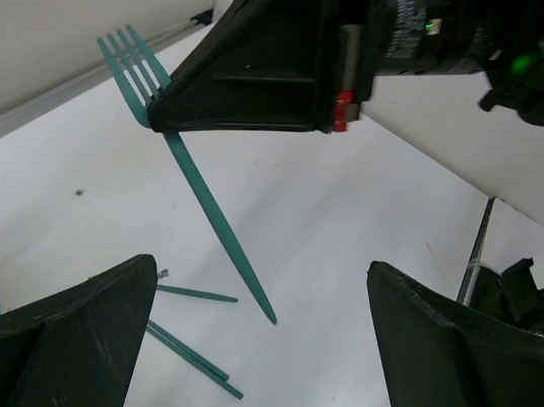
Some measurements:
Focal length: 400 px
Q: Identify the one closer to the camera: the spot at pixel [78, 389] or the spot at pixel [510, 231].
A: The spot at pixel [78, 389]
Q: Give me the range from the camera to the spot at pixel [126, 303].
A: 4.8 inches
Q: What's the depth of the spot at pixel [340, 346] in this frame?
A: 21.0 inches
